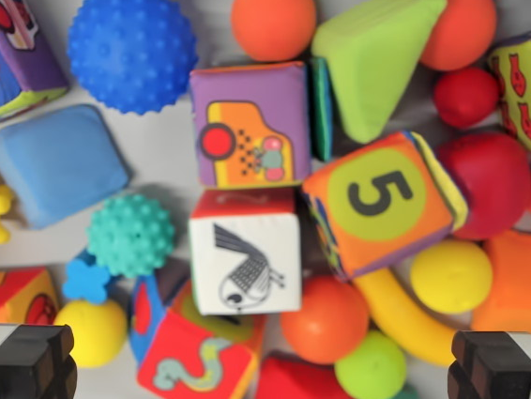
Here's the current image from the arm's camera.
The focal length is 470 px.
Q: Let's figure out how wide the small green ball seen at (371, 367) is. Report lengths in cm. No need to be exact.
A: It measures about 6 cm.
Q: Looking at this photo, is the car or the small green ball seen at (371, 367) farther from where the picture was taken?
A: The small green ball is the farther one.
Q: Which of the two, the snake or the spiky blue ball seen at (132, 49), is further from the camera?
A: the snake
Q: Is the width of the car above 3 cm?
A: yes
Q: From the camera, how far is the orange ball seen at (324, 319)? Report lengths in cm. No need to be exact.
A: 36 cm or so.
